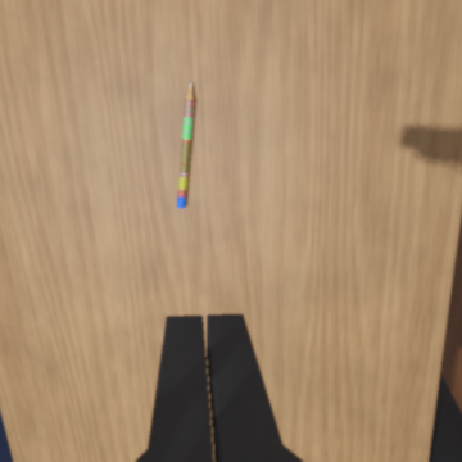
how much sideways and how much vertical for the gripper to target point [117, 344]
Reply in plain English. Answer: I'd say 3.3 in left and 11.0 in down.
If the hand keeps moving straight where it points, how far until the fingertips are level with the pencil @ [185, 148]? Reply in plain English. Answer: 11.2 in.
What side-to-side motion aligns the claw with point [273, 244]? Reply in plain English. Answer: 3.3 in right to line up with point [273, 244].
